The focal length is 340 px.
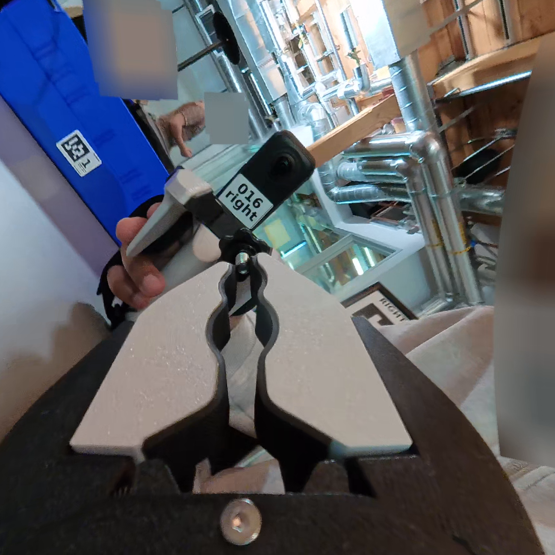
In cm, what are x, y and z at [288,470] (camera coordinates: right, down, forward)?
(0.2, 4.2, 7.4)

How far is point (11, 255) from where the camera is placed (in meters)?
0.18

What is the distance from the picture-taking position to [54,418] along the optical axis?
64 mm

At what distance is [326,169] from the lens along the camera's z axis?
4.31m

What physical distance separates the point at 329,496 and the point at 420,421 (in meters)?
0.03

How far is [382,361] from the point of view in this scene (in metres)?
0.08

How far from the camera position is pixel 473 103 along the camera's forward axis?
321.0cm

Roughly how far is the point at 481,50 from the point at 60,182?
3.59 m

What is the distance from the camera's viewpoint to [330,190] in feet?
14.47

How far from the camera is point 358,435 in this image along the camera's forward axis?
0.219 feet

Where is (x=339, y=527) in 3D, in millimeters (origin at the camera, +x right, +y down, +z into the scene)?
(9, 36, 49)

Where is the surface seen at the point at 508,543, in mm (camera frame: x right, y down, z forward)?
(34, 39, 53)

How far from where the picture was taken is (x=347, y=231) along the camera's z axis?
4.58 metres

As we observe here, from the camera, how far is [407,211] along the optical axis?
363.5 centimetres
